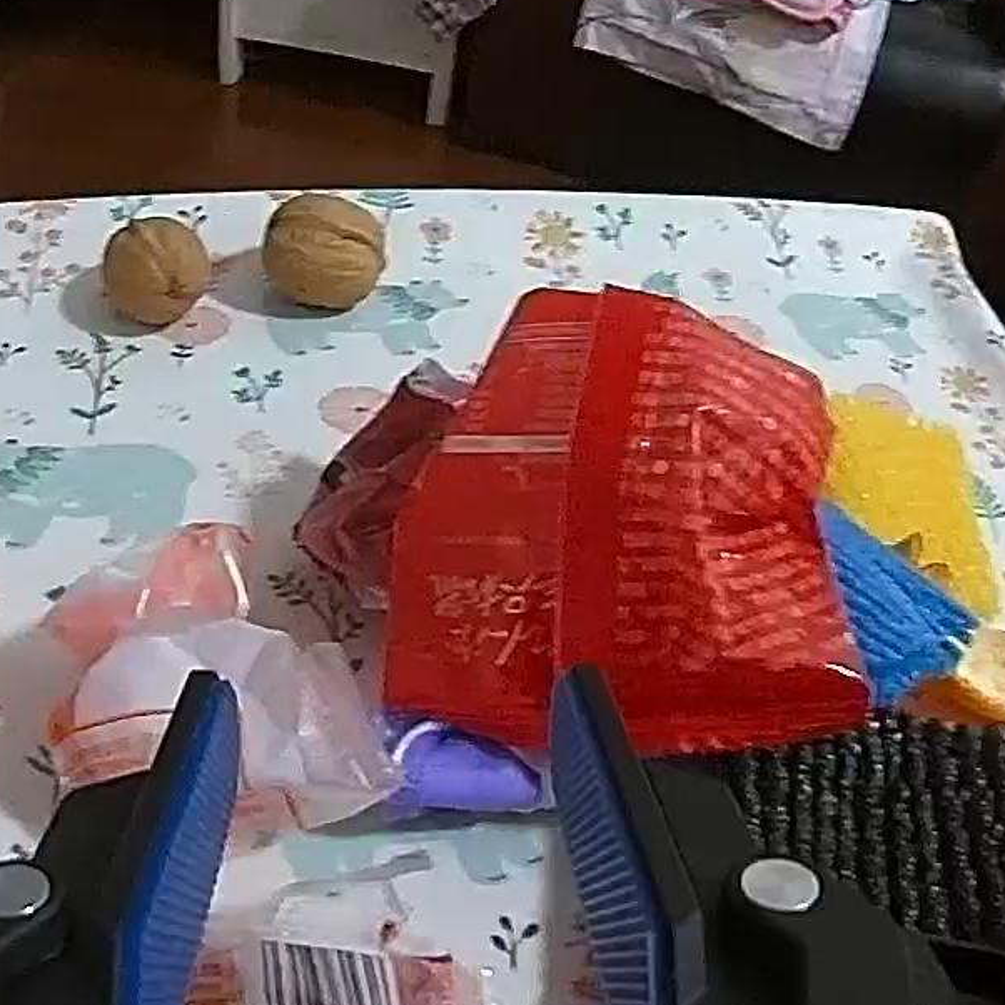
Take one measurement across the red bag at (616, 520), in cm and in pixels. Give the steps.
Actual span: about 8.3 cm
Opposite edges: (399, 520), (815, 520)
Span in pixels = 815 - 399 = 416 px
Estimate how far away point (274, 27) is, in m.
1.525
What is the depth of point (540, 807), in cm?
20.0
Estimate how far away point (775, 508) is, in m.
0.188
